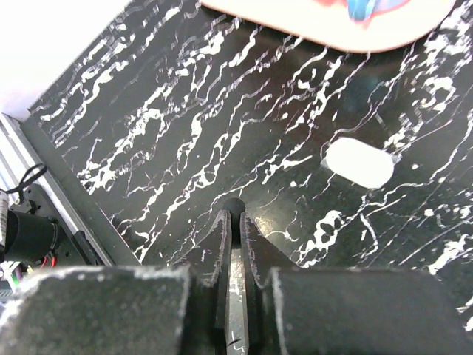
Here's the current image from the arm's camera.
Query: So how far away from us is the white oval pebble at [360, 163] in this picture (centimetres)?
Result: 30.2 cm
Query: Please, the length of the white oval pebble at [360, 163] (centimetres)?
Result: 6.9 cm
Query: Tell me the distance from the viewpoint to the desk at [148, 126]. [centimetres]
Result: 42.6 cm
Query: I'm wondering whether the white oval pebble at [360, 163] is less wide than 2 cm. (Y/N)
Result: N
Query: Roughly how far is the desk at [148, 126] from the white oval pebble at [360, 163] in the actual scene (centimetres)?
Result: 29.5 cm
